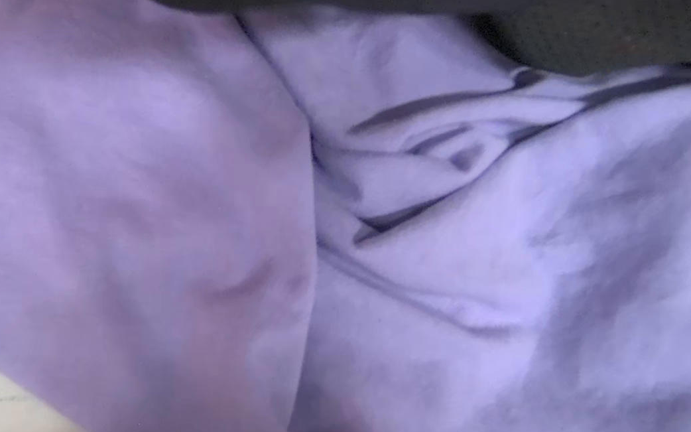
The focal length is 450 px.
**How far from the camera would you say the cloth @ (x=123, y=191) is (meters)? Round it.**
About 0.11 meters.

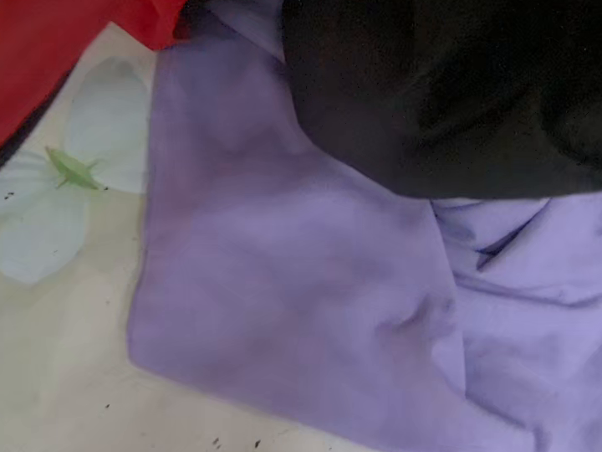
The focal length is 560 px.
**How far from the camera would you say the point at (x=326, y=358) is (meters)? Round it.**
About 0.21 meters.

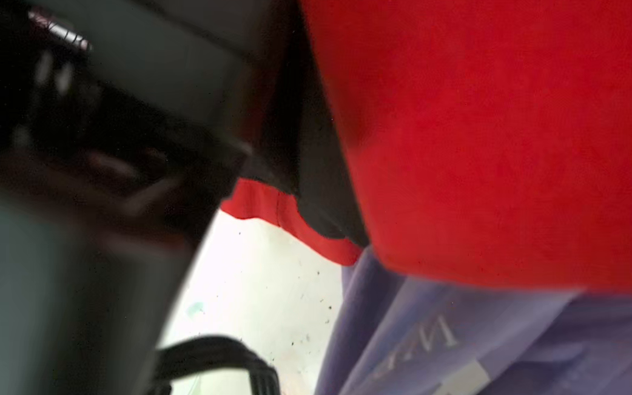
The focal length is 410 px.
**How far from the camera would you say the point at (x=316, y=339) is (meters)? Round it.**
About 0.31 meters.

